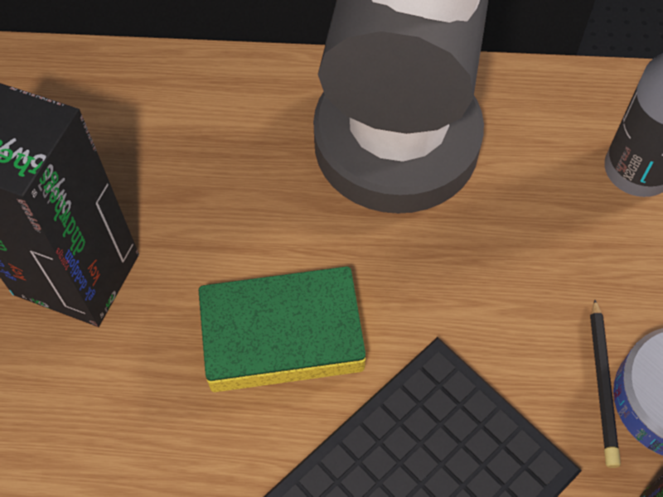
What distance separates the box at (58, 211) from the camera?
A. 115.7 centimetres
B. 12.1 centimetres
C. 54.6 centimetres
D. 25.7 centimetres
C

Distance from camera: which is greater, pixel (222, 154) or the sponge at (280, 329)?
A. pixel (222, 154)
B. the sponge at (280, 329)
A

As seen in the photo, which lies farther from the camera: pixel (22, 87) or the pencil at (604, 388)?
A. the pencil at (604, 388)
B. pixel (22, 87)
B

Is pixel (511, 297) more distant from the camera than 37 centimetres?
A. No
B. Yes
B

